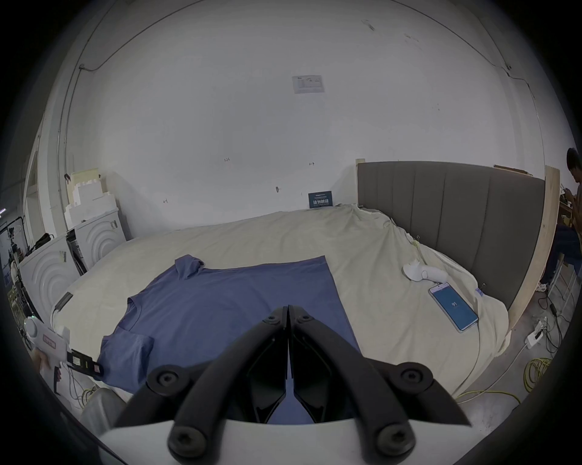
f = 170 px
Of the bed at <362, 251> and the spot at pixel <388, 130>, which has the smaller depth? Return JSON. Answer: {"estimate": "bed at <362, 251>"}
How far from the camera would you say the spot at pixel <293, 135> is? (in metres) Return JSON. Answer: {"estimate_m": 1.102}
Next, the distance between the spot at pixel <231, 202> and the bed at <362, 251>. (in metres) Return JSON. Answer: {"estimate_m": 1.037}
